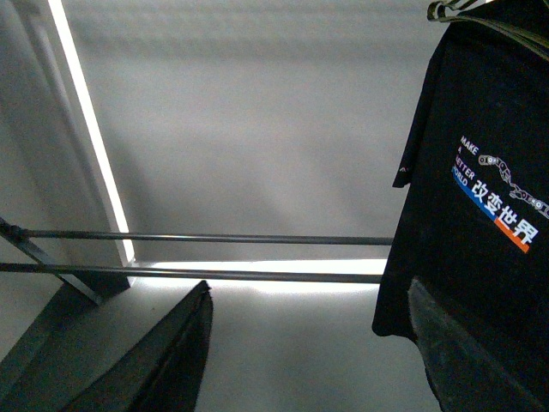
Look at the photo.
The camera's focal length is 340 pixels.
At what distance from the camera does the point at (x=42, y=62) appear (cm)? 123.9 cm
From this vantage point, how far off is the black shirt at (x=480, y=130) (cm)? 53.7 cm
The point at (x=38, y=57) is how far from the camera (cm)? 123.2 cm
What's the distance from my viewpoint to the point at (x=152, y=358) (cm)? 6.8 cm
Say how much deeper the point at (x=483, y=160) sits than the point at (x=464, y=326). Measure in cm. 46.3 cm
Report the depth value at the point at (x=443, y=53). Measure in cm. 58.5 cm
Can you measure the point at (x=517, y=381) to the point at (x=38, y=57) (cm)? 159.2 cm
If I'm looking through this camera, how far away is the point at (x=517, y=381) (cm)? 6.3 cm
